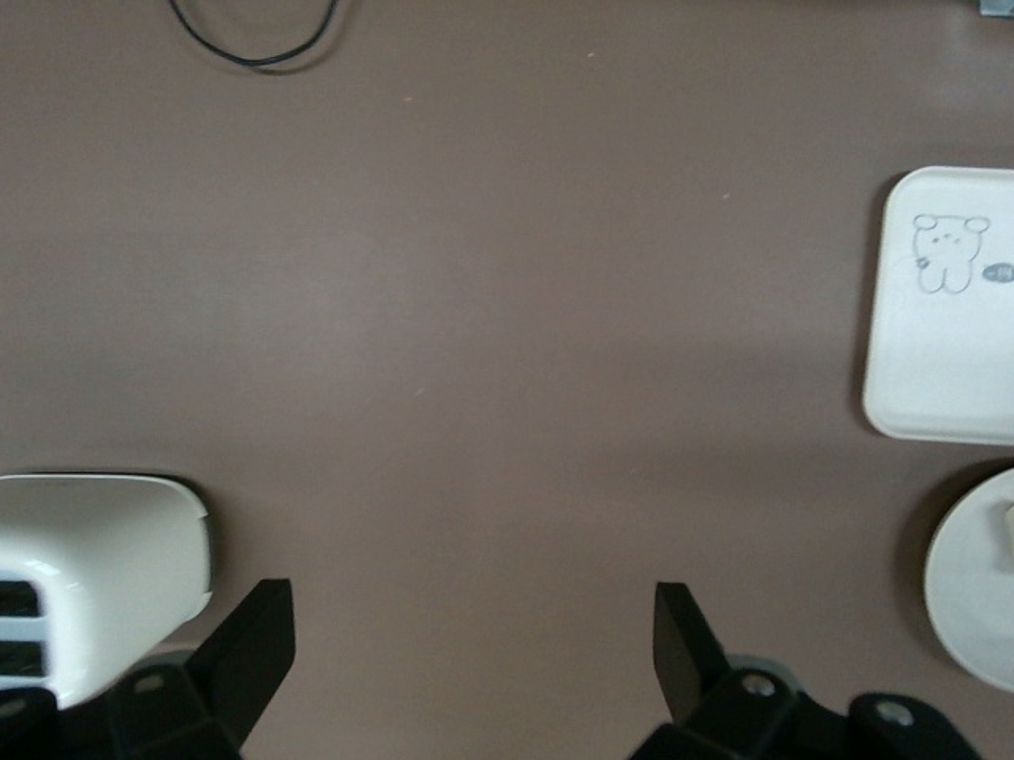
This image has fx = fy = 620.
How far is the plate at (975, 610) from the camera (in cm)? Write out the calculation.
True size ≈ 15.1 cm
Opposite edges: (968, 493), (968, 672)
Apparent size = 672 - 493 = 179 px
Depth = focal length · true size / apparent size = 620 · 15.1 / 179 = 52.3 cm
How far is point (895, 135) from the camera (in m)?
0.500
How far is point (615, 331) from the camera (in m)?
0.521
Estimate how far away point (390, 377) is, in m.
0.532
